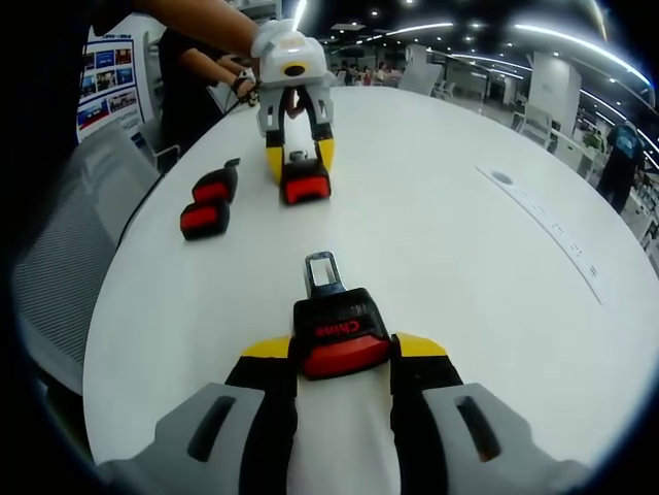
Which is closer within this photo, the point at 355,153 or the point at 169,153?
the point at 355,153

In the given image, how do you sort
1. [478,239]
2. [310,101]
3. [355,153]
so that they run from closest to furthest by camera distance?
1. [478,239]
2. [310,101]
3. [355,153]

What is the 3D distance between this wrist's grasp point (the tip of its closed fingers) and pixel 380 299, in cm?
4.0

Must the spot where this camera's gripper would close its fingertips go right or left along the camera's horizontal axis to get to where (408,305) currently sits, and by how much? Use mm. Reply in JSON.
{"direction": "right", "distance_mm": 45}

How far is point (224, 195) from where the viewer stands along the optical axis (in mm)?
227

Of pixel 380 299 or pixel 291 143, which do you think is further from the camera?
pixel 291 143

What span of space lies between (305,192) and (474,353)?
0.670 feet

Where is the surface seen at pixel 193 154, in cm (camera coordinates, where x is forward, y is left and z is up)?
(44.1, 37.1, 23.2)

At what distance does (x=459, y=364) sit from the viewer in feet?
0.340

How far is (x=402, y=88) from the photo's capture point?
4.290ft

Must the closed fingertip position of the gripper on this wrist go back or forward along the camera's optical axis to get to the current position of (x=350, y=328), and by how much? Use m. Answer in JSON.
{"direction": "back", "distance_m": 0.019}

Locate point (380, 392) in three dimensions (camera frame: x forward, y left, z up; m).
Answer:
(0.099, -0.025, -0.082)

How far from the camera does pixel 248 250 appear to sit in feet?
0.603

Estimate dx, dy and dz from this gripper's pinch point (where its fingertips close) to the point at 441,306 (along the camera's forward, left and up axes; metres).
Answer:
(0.009, -0.069, 0.018)

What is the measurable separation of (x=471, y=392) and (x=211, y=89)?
1.348m

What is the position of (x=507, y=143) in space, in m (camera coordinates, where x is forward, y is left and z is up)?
(0.432, -0.491, 0.288)

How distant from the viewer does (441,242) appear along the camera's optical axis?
17.7 centimetres

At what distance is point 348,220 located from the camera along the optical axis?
204mm

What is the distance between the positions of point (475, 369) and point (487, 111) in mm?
5448

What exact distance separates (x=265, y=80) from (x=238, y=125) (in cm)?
52.2

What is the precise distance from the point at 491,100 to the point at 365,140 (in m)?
5.487

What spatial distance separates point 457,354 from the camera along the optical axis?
4.28 inches

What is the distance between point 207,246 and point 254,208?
0.069 meters

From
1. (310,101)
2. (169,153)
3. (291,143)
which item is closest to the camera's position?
(310,101)

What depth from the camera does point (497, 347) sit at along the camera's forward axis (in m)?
0.105

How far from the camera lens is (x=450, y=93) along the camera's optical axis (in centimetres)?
388.9

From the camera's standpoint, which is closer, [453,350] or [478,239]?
[453,350]
